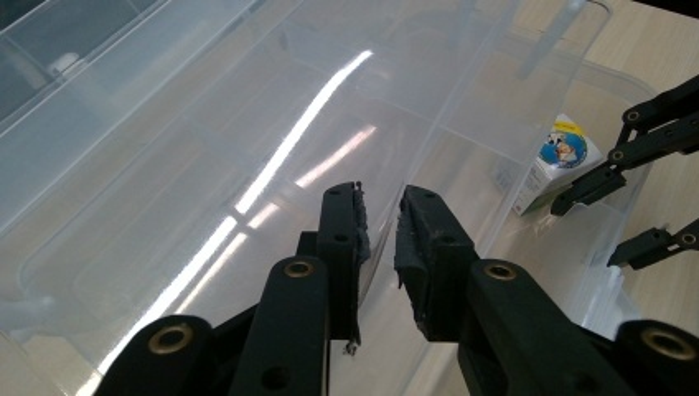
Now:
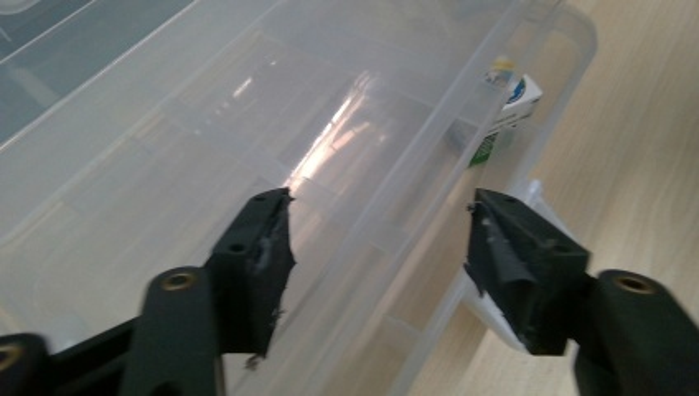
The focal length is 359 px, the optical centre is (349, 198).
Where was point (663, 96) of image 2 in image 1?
out of view
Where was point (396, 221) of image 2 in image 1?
hidden
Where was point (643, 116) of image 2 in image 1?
[686, 164]
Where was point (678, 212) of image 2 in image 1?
out of view
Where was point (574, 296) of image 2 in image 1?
on the gripper
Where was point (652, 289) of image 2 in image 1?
on the gripper
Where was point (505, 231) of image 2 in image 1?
on the gripper
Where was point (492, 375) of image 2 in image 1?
out of view
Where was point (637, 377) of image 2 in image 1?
on the gripper
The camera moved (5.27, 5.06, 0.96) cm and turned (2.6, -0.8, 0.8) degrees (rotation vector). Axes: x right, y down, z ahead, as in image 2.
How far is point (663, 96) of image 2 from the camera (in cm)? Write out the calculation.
Same point in image 1: out of view, so can't triangulate
Depth ≈ 31.4 cm
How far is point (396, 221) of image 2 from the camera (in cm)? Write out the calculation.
Same point in image 1: hidden, so can't triangulate
Depth ≈ 27.6 cm
